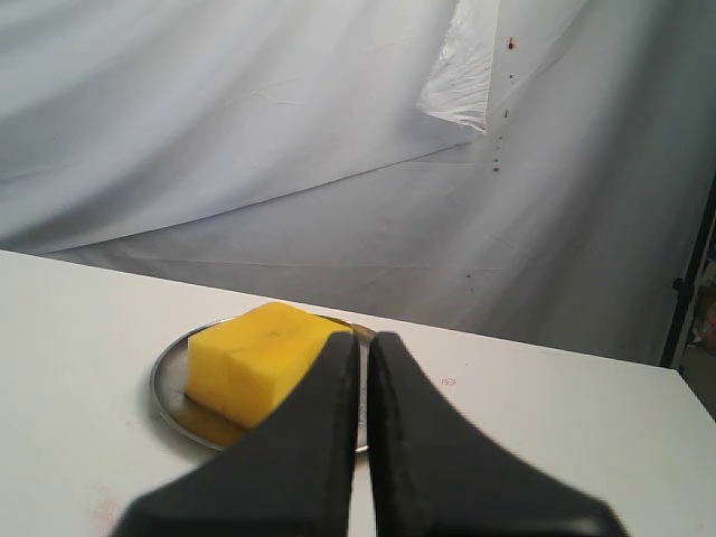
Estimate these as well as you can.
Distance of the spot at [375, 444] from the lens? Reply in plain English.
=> From the viewpoint of this photo, the spot at [375, 444] is 10cm away.
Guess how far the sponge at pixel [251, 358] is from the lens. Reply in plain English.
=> The scene depth at the sponge at pixel [251, 358] is 46cm.
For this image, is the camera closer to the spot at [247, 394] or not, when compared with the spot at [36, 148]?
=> Yes
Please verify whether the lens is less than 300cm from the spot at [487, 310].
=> Yes
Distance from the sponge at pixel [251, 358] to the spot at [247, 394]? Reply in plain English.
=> The direct distance between the spot at [247, 394] and the sponge at pixel [251, 358] works out to 3cm.
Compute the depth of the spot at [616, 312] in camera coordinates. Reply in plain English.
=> The distance between the camera and the spot at [616, 312] comes out to 126cm.
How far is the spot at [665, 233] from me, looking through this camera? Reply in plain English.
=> In camera coordinates, the spot at [665, 233] has a depth of 121cm.
